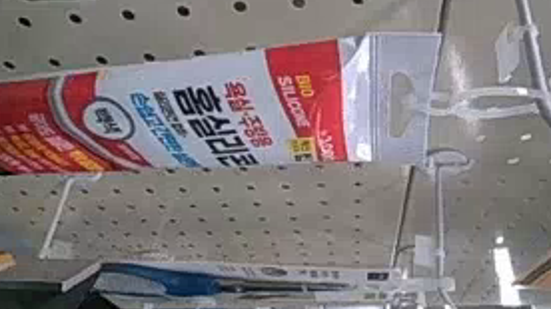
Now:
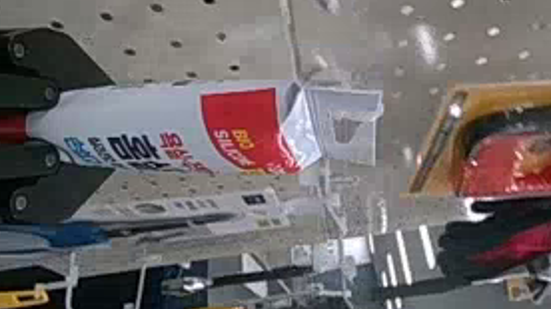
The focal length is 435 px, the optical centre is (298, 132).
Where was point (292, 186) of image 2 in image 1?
[369, 251]
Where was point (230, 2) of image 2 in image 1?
hidden
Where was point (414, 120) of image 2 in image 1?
[511, 205]
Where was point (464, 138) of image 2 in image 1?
out of view
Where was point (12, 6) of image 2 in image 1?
hidden
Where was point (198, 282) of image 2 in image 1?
out of view
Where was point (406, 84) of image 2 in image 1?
[515, 172]
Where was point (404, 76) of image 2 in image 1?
[516, 165]
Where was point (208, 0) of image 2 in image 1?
hidden
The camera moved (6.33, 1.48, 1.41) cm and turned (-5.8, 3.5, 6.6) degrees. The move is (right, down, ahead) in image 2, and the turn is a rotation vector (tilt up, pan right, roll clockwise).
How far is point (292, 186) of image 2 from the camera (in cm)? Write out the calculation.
Match in image 1: (369, 251)
Lens distortion: small
With the camera's turn undone = (369, 251) rotated by (5.8, -3.5, -6.6) degrees = (351, 197)
Shift in x = 351 - 292 = 59 px
Pixels from centre = 351 - 298 = 53 px
Depth = (focal length * move right - pixels from centre * move ahead) / shift = (435 * 6.33 - 53 * 1.41) / 59 = (2753.55 - 74.73) / 59 = 2678.82 / 59 = 45.4 cm
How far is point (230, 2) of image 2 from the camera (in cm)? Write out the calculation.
Match in image 1: hidden, so can't triangulate
Estimated depth ~ 23.8 cm
